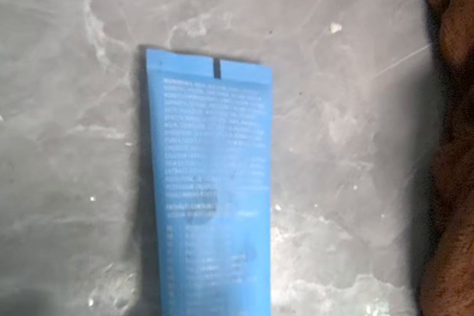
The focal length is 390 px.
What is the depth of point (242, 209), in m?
0.120
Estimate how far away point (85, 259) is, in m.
0.113
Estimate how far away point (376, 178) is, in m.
0.166
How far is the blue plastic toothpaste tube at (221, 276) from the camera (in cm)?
12.3
